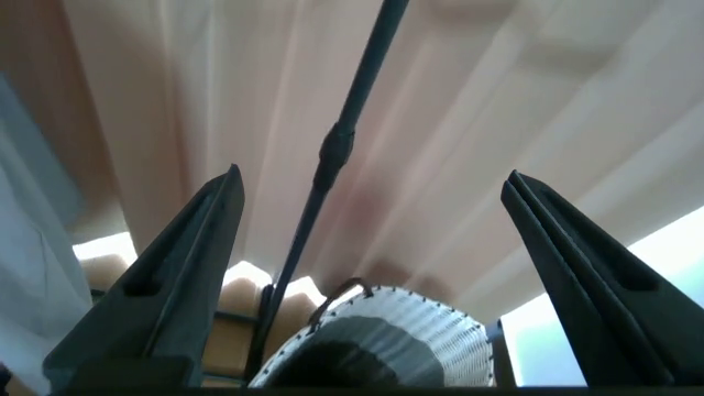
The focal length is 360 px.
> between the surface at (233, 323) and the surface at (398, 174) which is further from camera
The surface at (233, 323), I'd say.
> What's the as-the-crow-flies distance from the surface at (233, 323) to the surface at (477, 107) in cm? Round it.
Roughly 84 cm.
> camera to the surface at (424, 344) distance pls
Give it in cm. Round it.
That's 86 cm.
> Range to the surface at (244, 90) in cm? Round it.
It's roughly 58 cm from the lens.
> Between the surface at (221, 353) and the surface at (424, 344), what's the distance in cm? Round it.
It comes to 53 cm.
